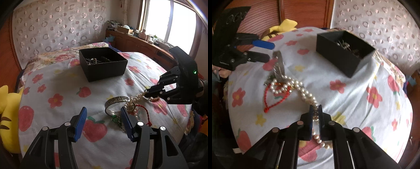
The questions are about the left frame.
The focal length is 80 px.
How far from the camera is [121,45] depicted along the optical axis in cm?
167.1

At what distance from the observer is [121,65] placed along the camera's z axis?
0.775 ft

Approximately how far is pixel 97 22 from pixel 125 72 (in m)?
2.096

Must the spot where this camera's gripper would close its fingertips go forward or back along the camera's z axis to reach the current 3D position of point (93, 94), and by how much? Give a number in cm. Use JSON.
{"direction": "forward", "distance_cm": 7.2}

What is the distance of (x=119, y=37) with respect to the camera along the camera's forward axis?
1609 mm

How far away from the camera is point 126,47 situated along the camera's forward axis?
5.206 feet

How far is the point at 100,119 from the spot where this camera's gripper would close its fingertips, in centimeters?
4.2

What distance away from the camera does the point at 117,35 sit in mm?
1635

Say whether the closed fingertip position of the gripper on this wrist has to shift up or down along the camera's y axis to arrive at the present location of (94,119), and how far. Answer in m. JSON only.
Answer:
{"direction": "down", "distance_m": 0.030}

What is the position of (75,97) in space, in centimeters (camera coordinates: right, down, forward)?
(-7.1, 2.3, 19.1)

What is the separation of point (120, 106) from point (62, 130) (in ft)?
0.482

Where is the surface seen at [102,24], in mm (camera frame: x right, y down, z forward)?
(-47, -1720, 1657)

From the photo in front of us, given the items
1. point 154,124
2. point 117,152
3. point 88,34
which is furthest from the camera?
point 88,34

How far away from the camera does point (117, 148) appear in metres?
0.119

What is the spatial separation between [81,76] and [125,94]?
0.146 m

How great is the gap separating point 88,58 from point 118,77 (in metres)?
0.140

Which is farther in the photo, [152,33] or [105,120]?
[152,33]

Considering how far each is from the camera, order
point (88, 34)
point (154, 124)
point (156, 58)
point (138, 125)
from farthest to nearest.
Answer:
point (88, 34)
point (156, 58)
point (154, 124)
point (138, 125)

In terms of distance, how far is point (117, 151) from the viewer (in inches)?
4.50

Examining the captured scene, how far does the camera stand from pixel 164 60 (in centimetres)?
100.0

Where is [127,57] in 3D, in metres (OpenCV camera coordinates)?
(0.130, -0.169, 0.395)

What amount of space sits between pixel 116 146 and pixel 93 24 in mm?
2267

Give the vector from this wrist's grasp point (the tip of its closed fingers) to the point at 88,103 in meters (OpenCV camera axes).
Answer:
(-0.037, 0.000, 0.054)

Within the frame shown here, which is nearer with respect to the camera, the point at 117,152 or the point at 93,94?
the point at 117,152

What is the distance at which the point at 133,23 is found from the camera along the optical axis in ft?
4.796

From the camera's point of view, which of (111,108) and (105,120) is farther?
(111,108)

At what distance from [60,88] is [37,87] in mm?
98
